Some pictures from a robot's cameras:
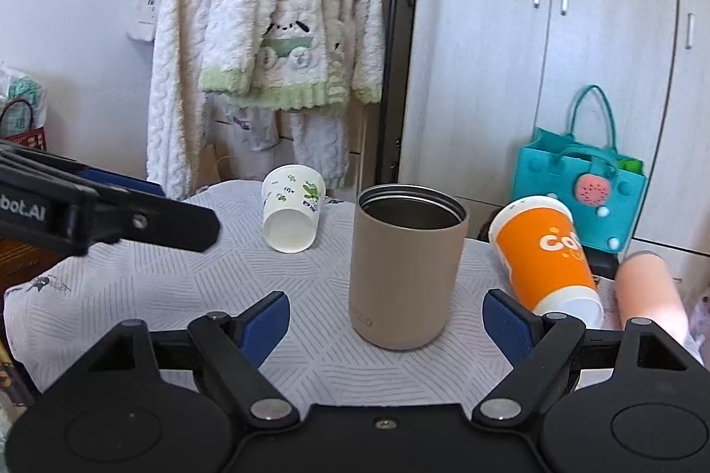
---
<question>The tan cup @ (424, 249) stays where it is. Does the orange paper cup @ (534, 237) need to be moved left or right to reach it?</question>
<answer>Left.</answer>
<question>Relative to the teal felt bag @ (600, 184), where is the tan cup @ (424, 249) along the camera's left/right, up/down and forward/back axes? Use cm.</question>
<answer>43cm to the left, 8cm down and 49cm back.</answer>
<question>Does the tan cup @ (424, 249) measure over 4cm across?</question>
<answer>Yep.</answer>
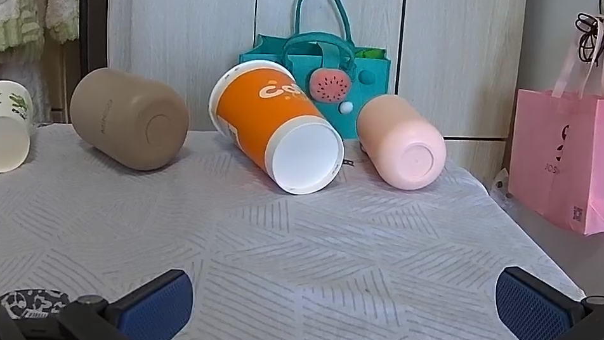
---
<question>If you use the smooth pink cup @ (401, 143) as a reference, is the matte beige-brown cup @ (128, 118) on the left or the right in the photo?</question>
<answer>Left.</answer>
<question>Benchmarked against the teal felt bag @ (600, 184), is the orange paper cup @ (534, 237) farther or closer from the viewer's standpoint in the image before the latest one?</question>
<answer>Closer.</answer>
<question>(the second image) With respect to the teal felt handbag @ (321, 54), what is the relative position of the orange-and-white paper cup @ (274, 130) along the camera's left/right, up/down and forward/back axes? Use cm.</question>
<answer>1cm to the left, 20cm down and 59cm back.</answer>
